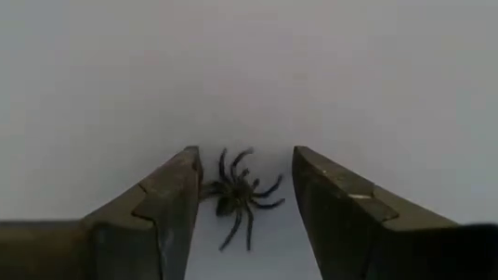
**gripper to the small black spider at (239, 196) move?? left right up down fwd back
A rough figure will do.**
left 0 centimetres, down 1 centimetre, back 1 centimetre

